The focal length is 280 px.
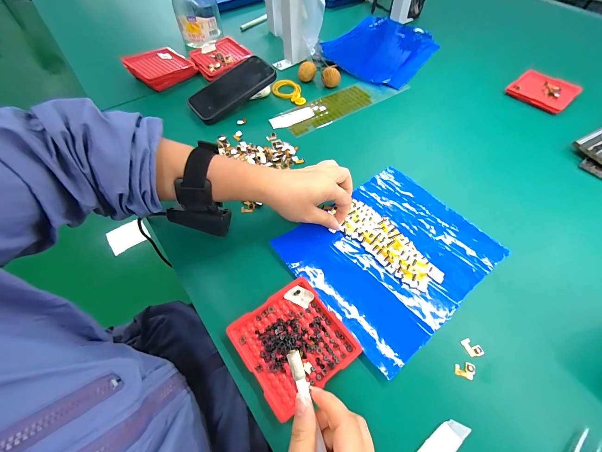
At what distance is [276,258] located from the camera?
342mm

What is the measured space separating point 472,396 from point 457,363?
2.8 centimetres

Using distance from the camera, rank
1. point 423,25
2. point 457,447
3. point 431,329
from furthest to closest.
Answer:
point 423,25, point 431,329, point 457,447

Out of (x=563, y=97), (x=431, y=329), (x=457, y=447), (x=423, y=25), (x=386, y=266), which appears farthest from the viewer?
(x=423, y=25)

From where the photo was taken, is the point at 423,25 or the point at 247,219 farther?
the point at 423,25

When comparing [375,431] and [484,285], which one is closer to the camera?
[375,431]

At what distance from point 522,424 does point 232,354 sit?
27.1cm

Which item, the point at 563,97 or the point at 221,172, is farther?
the point at 563,97

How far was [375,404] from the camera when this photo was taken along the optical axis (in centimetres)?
25.7

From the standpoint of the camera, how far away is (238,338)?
285mm

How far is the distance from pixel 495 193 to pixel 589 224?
116mm

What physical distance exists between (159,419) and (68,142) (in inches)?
10.06

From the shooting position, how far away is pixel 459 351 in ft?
0.927

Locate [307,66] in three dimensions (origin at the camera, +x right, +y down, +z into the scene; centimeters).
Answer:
(1.2, -31.1, 54.5)

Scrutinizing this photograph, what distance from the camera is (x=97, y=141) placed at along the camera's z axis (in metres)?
0.241

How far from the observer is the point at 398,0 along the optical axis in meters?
0.641

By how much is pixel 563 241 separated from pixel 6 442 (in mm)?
560

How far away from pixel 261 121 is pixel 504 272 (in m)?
0.427

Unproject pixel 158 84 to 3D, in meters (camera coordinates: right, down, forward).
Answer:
(-0.262, -0.259, 0.514)

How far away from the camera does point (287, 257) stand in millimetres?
343

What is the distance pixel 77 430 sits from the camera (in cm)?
18.4

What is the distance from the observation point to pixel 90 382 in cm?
21.0

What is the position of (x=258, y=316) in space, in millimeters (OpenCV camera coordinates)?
(-45, 97, 298)
